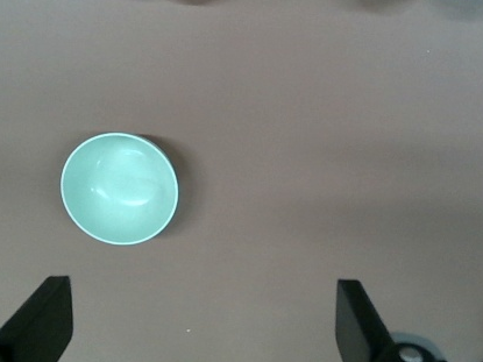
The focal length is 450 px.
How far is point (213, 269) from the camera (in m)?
0.588
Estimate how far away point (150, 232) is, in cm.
53.1
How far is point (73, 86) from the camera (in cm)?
54.5
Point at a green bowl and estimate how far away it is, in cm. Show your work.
Position in the image: (120, 184)
Endpoints: (61, 188), (177, 188)
Size in the image = 177 - 61 = 116 px
Actual size ≈ 13.3 cm
Distance = focal length · actual size / size in the image = 450 · 13.3 / 116 = 51.6 cm
